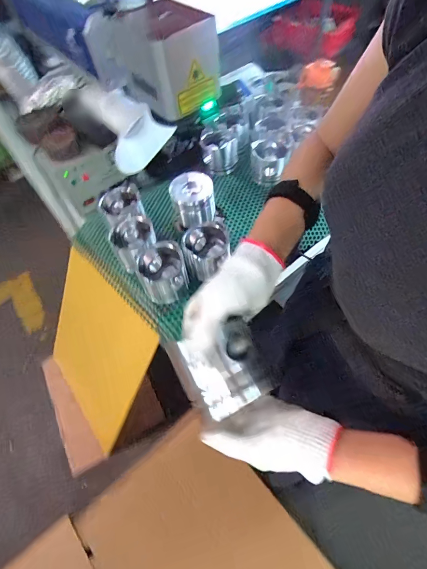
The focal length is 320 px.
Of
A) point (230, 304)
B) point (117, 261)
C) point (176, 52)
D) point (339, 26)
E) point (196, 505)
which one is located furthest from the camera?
point (339, 26)

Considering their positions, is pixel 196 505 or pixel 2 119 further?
pixel 196 505

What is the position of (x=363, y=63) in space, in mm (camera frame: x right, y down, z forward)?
(149, -220, 305)

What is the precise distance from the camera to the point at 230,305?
0.307m

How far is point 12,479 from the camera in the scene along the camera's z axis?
1.482 meters

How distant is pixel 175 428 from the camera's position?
3.958 feet

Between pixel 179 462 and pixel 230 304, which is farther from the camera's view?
pixel 179 462

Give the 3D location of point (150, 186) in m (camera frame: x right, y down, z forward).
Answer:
(-0.174, -0.272, 0.870)

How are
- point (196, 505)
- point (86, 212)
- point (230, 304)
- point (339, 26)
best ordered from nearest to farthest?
point (230, 304) < point (86, 212) < point (196, 505) < point (339, 26)

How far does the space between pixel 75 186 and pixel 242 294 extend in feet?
2.068

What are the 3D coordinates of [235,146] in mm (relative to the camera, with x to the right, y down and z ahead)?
(58, -360, 811)

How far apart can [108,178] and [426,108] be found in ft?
2.328

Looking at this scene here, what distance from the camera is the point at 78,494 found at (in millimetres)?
1607

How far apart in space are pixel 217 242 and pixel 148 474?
918 millimetres

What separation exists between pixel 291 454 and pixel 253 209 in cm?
56.1

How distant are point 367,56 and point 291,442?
39.3 cm

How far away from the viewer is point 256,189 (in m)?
0.804

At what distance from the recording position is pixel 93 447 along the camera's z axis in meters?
1.303

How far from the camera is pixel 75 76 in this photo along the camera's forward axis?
2.377 feet

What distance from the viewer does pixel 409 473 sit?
0.971 feet

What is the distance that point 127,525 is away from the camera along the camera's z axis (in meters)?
1.052

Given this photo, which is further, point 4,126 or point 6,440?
point 6,440

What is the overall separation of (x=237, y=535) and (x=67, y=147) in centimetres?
135.9
